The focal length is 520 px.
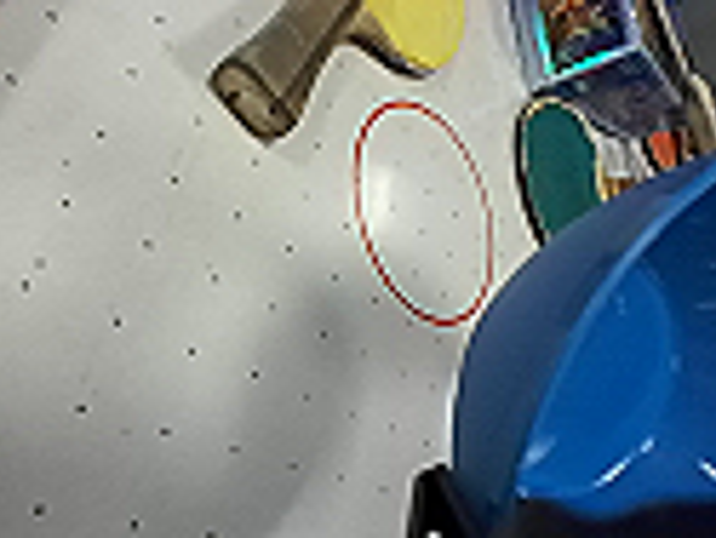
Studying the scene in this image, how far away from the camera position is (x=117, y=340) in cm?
15.6

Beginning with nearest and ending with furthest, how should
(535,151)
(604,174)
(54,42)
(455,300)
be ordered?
(54,42) < (455,300) < (535,151) < (604,174)

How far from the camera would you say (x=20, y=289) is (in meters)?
0.140

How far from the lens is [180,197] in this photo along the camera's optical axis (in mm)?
180

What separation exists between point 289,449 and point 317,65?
0.150 metres

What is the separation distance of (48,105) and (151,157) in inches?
1.26

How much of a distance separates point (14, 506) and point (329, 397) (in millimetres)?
110

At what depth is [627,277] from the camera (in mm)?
152

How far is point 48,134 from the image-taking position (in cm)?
15.3

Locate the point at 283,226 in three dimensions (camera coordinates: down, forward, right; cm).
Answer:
(-1.7, 21.1, -3.0)

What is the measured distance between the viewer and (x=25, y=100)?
0.150m

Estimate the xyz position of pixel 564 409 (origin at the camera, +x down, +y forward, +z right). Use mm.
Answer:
(42, 153, 61)

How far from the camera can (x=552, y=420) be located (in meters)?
0.152

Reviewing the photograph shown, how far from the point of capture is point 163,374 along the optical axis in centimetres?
16.4

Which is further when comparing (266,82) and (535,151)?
(535,151)

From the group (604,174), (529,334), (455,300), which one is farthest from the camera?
(604,174)

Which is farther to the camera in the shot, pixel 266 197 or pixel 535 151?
pixel 535 151

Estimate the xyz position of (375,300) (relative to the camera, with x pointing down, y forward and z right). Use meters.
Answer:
(0.015, 0.243, 0.008)

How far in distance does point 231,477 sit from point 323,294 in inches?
3.13

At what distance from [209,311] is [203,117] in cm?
7.2

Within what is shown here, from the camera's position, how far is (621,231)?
87 millimetres

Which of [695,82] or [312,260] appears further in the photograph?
[695,82]

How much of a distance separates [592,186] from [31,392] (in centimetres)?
45.3
